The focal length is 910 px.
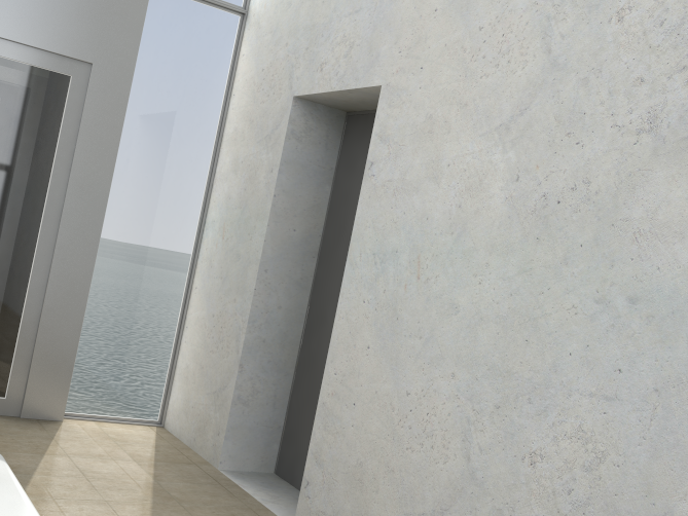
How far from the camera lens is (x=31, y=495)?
3914 mm

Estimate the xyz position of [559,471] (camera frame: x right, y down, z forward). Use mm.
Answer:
(686, 678, 2929)

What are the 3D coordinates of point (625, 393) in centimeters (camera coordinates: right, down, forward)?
(84, 40, 276)

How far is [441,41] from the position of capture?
3.90 metres

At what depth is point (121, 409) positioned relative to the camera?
567 centimetres

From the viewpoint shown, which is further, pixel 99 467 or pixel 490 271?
pixel 99 467

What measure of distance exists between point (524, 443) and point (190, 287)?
10.4 ft

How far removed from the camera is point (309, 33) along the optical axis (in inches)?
197

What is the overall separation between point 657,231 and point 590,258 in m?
0.27

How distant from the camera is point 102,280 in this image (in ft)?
18.1

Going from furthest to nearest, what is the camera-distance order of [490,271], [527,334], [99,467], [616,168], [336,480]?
[99,467], [336,480], [490,271], [527,334], [616,168]

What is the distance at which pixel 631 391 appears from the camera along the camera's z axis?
2.75 metres

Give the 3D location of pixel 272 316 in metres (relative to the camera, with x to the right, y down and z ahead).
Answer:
(-0.40, 0.32, 5.09)

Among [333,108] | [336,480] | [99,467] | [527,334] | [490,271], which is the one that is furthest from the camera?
[333,108]

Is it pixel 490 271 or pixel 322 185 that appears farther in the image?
pixel 322 185

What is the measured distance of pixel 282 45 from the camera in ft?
17.3

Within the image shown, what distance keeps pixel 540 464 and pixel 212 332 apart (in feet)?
9.15

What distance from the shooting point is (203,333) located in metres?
5.51

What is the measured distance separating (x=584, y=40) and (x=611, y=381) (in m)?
1.18

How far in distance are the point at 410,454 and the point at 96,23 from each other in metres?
3.19

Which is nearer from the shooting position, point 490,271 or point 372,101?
point 490,271

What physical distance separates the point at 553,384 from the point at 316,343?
7.20ft

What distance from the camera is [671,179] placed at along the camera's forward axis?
276cm
